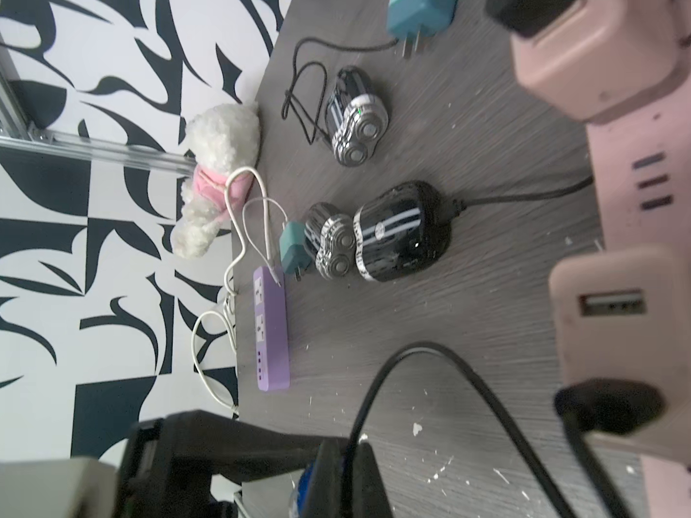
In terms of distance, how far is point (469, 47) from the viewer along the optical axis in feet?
0.645

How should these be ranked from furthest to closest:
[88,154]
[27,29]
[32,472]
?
[88,154], [27,29], [32,472]

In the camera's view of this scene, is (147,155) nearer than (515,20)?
No

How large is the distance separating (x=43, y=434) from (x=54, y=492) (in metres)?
0.744

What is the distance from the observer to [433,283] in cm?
21.4

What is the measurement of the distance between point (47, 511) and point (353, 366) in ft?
0.798

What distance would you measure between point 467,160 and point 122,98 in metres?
0.724

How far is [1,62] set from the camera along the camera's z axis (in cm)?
57.6

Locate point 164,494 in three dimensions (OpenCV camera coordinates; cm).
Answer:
(-7.7, 9.4, 13.9)

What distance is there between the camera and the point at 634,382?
63 mm

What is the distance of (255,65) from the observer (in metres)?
0.624

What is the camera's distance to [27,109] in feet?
2.178

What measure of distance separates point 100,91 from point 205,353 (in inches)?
20.74

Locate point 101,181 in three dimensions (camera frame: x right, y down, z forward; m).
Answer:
(-0.542, -0.160, 0.761)

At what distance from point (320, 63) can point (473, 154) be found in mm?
266

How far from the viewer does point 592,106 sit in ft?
0.317

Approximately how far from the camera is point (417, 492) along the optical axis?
22.1 cm

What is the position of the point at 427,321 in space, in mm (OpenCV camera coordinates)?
(56, 41, 219)

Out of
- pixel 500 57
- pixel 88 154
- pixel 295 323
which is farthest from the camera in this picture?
pixel 88 154

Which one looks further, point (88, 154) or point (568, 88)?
point (88, 154)

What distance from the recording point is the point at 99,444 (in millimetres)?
631

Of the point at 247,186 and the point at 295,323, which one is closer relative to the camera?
the point at 295,323

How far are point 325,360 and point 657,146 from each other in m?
0.320
